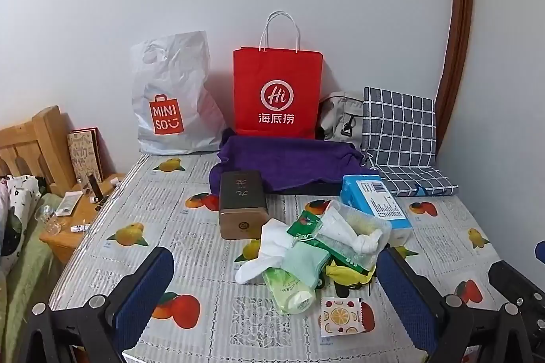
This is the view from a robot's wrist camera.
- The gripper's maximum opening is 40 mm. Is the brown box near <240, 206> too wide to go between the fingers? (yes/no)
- Yes.
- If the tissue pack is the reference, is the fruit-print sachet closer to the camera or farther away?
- Closer.
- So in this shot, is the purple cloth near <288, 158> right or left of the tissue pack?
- Left.
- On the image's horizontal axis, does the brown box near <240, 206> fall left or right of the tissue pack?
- Left.
